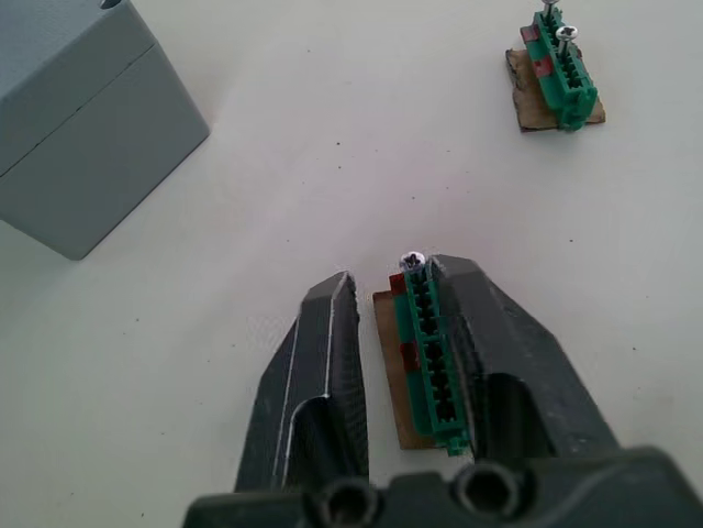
Give me the range from the camera to the small green-and-brown block near column 423, row 356. (Unit: inches) Round it. Digits only.
=> 4
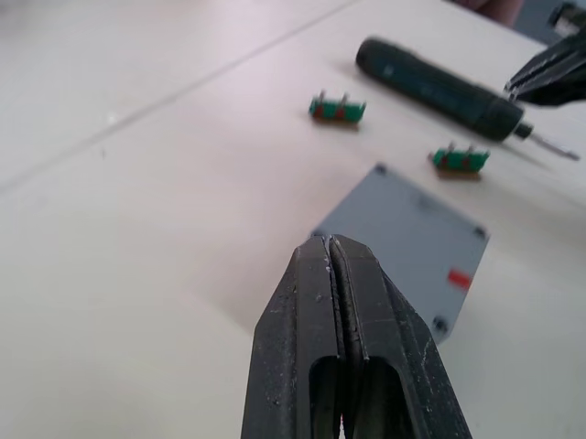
Give me the range from the camera to the spot at pixel column 532, row 144. (Unit: inches) Round it. Digits only.
=> 14
